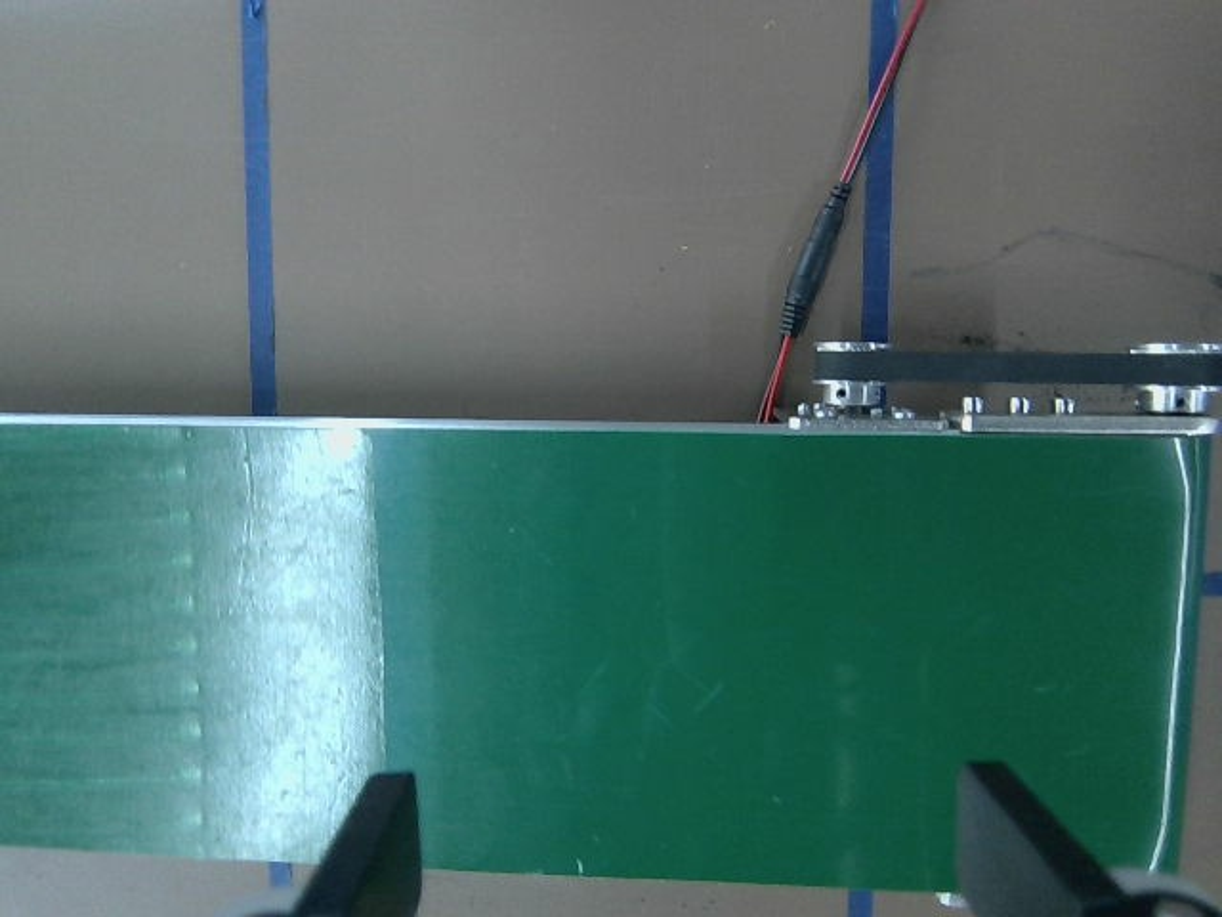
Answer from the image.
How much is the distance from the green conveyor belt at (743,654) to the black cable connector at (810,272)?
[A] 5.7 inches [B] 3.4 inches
[A] 5.7 inches
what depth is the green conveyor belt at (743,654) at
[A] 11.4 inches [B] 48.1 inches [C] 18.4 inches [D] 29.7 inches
[A] 11.4 inches
